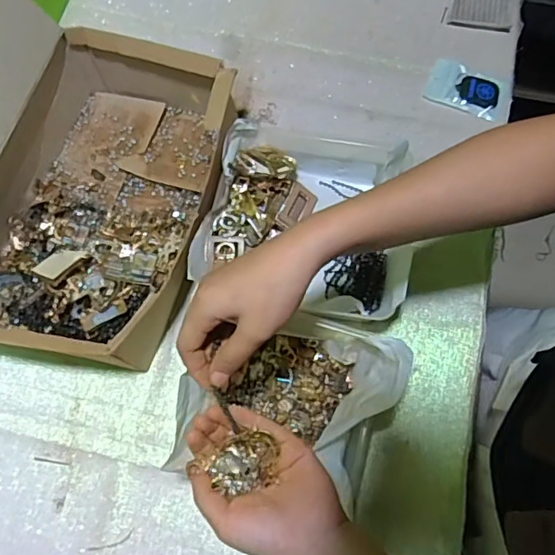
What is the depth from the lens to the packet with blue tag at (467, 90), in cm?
66.7
